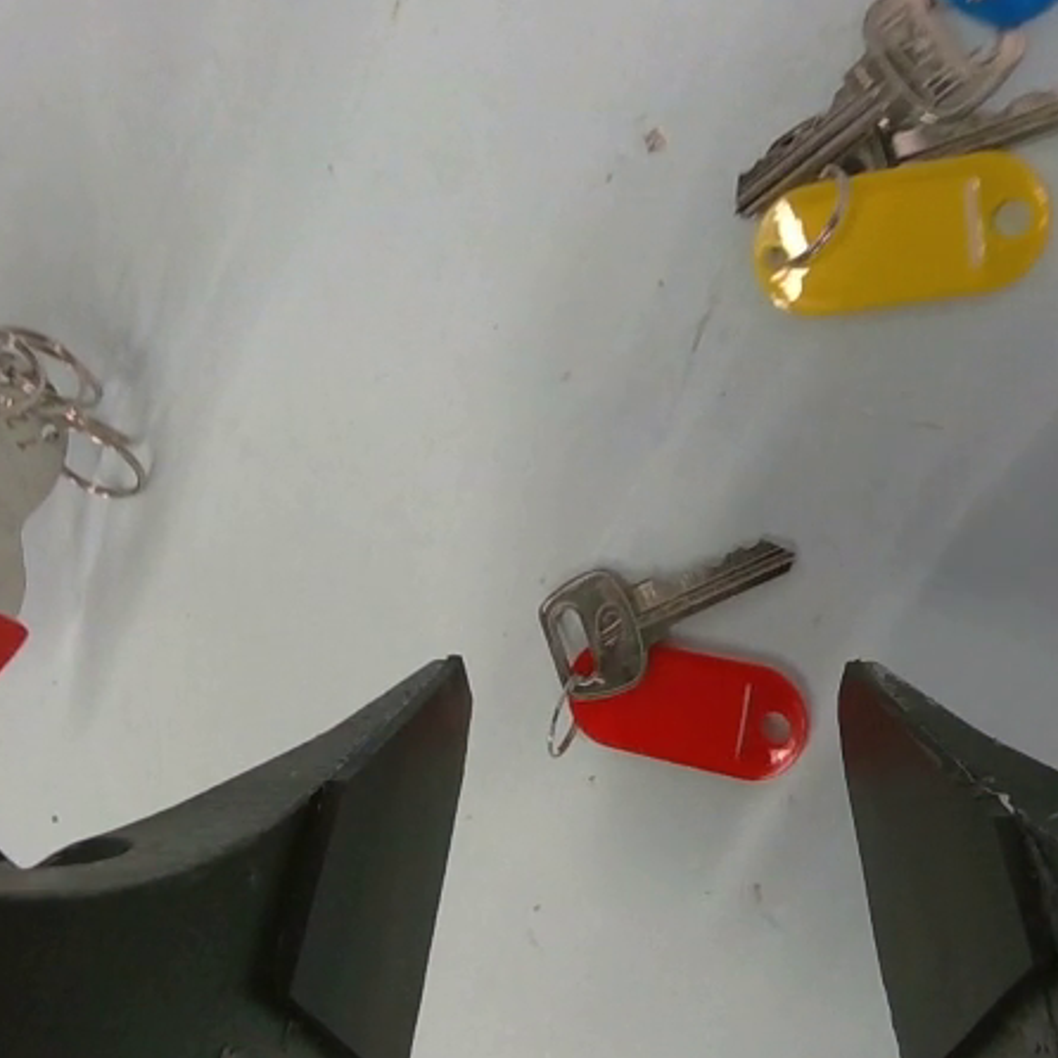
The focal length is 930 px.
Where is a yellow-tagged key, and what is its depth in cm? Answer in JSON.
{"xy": [942, 228], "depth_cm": 15.0}
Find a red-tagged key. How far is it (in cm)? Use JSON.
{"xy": [705, 710], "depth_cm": 17.7}
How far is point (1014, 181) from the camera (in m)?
0.147
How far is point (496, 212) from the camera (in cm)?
18.4
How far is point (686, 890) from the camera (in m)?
0.186
